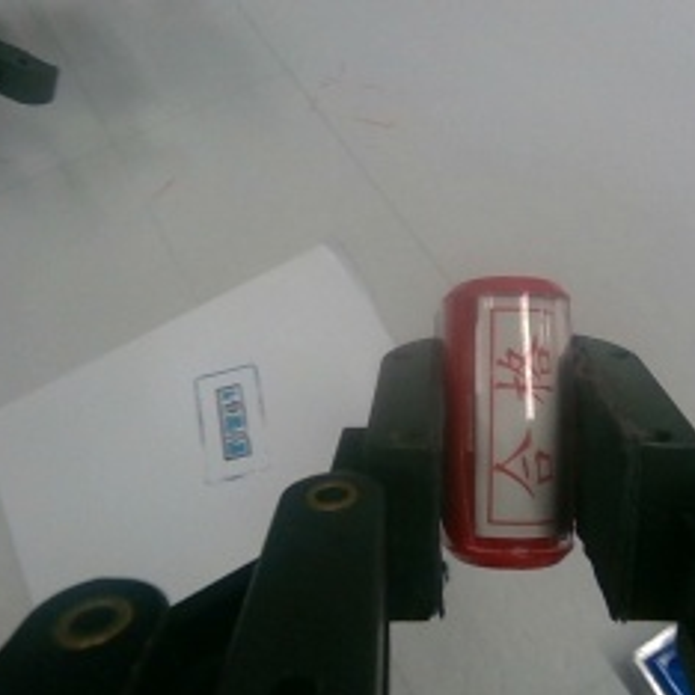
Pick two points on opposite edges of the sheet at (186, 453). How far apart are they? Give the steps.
Physical span: about 14.6 cm
Endpoints: (16, 541), (391, 348)
Span in pixels = sqrt((391 - 16)^2 + (541 - 348)^2) = 422 px
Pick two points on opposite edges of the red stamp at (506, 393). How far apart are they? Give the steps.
Physical span: about 4.4 cm
Endpoints: (506, 277), (506, 568)
Span in pixels = 568 - 277 = 291 px
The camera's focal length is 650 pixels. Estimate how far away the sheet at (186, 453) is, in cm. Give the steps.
Depth = focal length * physical span / span in pixels = 650 * 14.6 / 422 = 22.5 cm
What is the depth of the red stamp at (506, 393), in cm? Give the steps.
Depth = focal length * physical span / span in pixels = 650 * 4.4 / 291 = 9.8 cm
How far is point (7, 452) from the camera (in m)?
0.234
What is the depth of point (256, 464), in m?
0.230
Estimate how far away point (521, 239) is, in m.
0.275
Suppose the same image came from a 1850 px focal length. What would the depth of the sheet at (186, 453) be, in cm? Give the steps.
Depth = focal length * physical span / span in pixels = 1850 * 14.6 / 422 = 64.0 cm
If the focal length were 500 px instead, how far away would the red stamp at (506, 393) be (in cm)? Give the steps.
Depth = focal length * physical span / span in pixels = 500 * 4.4 / 291 = 7.6 cm
